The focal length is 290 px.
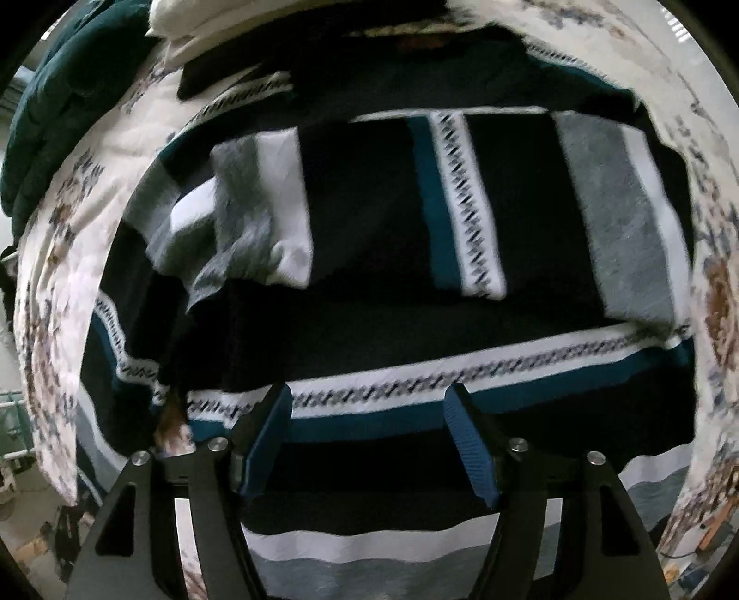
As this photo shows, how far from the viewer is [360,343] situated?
15.7 centimetres

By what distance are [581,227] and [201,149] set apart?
30.1cm

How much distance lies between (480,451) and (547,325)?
0.317ft

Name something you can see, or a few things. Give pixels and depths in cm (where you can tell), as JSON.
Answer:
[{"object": "floral bedspread", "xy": [64, 239]}, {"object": "dark navy striped shirt", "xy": [370, 258], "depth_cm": 15.7}]

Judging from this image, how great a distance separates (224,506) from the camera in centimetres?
5.1

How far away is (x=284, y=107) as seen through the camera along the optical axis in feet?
0.600

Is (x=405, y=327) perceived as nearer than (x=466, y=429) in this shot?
No

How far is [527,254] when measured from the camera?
144 mm

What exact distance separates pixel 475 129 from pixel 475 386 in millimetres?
161

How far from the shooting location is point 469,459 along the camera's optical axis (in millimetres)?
86

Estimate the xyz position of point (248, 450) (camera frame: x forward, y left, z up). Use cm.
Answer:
(7.4, 3.8, -4.3)

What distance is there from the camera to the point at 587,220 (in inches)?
5.41

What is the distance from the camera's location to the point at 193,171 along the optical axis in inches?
7.23

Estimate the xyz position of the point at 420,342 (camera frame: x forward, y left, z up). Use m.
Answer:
(0.151, -0.025, -0.016)

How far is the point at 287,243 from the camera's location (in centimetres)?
16.4

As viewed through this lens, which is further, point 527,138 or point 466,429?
point 527,138

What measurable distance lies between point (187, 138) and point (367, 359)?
0.246 metres
